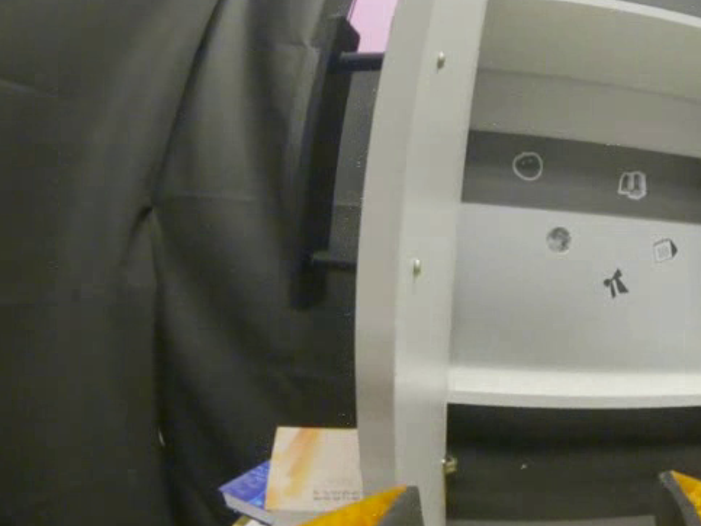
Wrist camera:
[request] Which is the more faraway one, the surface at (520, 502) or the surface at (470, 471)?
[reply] surface at (470, 471)
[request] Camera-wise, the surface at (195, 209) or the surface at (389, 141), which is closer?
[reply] surface at (389, 141)
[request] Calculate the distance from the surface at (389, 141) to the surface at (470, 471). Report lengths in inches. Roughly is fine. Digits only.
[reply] 23
